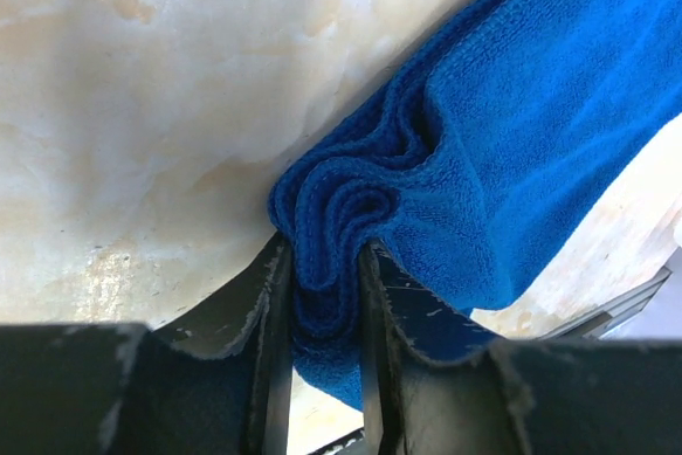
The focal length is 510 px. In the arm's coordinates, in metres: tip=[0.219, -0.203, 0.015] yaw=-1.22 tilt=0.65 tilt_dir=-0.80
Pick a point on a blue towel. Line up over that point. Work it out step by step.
Blue towel: at (470, 163)
Spot straight below the gripper: (309, 224)
Error right in the picture ≈ 0.043 m
Error up in the picture ≈ 0.018 m
Picture right, in the arm's axes = (cos(yaw), sin(yaw)) = (cos(-1.22), sin(-1.22)) = (0.344, -0.939)
Picture up, in the arm's axes = (-sin(yaw), cos(yaw)) = (0.939, 0.344)
Move = error right × picture right + error up × picture up = 0.043 × (0.344, -0.939) + 0.018 × (0.939, 0.344) = (0.032, -0.034) m
New position = tip + move = (0.219, -0.203) + (0.032, -0.034) = (0.251, -0.237) m
Distance to move = √(0.032² + (-0.034)²) = 0.047 m
Lined up before the move (within 0.02 m)? 0.047 ≥ 0.02, so no
